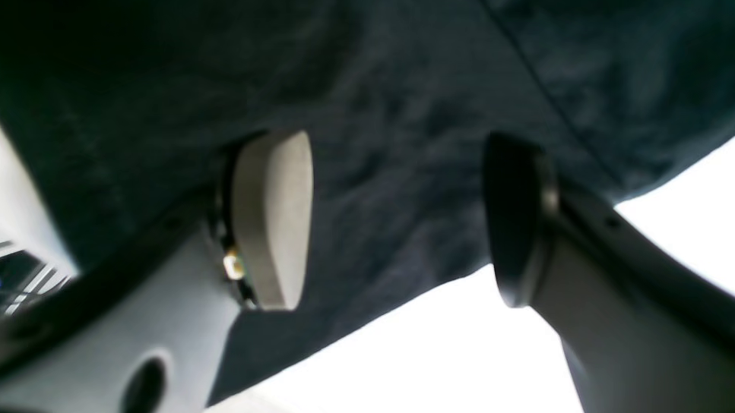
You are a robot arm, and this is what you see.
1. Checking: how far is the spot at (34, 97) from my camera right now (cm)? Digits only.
11.8
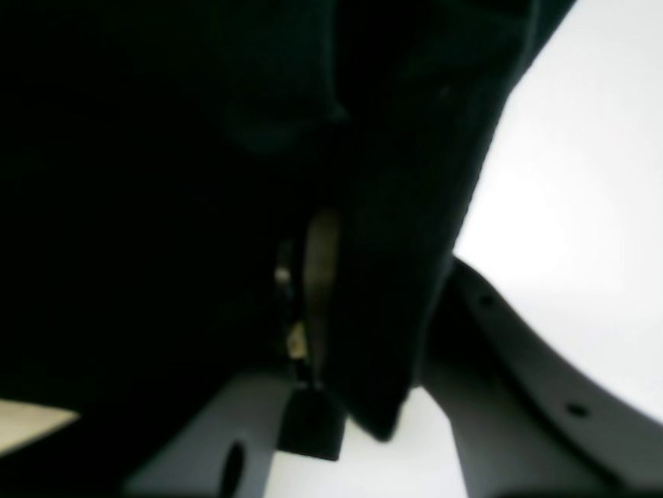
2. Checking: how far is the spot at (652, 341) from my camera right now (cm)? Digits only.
9.9
